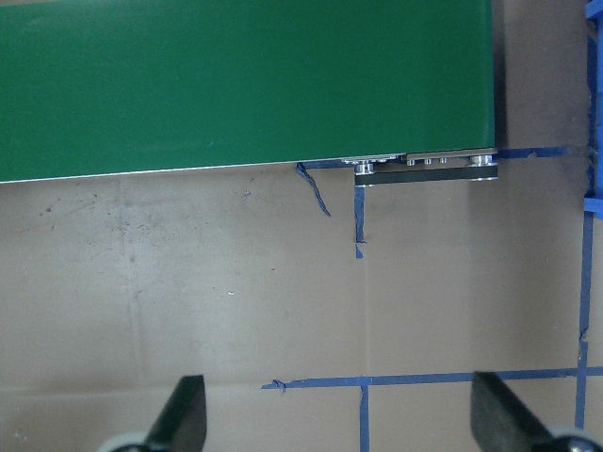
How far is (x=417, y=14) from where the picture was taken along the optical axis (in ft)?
1.206

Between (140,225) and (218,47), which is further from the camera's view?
(140,225)

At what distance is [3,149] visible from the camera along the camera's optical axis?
1.274 feet

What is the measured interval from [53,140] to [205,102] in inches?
5.52

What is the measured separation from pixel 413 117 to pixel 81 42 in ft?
0.960

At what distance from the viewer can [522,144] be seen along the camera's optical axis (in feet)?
1.466

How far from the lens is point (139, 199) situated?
46.2 cm

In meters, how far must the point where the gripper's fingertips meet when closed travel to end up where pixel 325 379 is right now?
0.342

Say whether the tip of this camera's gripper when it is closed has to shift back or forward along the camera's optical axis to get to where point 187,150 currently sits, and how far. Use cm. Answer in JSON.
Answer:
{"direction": "forward", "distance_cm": 22.3}

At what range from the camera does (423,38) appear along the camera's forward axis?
370mm

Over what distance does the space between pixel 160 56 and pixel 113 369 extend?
337mm

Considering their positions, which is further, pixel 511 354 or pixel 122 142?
pixel 511 354

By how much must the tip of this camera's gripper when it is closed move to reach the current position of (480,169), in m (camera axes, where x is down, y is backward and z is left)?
(-0.106, -0.220, -0.141)

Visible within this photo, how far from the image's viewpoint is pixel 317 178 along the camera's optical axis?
456 mm

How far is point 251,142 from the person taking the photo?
15.02 inches

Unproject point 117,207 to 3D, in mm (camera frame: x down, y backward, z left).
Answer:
(-20, -464, 197)

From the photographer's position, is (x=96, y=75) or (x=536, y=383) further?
(x=536, y=383)

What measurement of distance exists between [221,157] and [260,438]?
1.047 feet

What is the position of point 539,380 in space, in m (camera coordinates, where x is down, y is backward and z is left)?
(0.170, -0.478, -0.258)

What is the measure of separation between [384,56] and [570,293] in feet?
1.045

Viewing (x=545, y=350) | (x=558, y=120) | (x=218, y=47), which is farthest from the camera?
(x=545, y=350)

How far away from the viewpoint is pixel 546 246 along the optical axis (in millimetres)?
460

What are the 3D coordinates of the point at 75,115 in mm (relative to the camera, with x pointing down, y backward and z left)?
(-97, -383, 199)

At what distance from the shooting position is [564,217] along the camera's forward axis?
1.495 ft

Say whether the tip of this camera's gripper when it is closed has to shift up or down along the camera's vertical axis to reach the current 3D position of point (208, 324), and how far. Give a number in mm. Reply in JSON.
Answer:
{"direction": "down", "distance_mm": 50}

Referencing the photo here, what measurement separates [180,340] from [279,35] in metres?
0.328

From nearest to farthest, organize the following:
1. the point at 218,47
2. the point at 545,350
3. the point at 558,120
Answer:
1. the point at 218,47
2. the point at 558,120
3. the point at 545,350
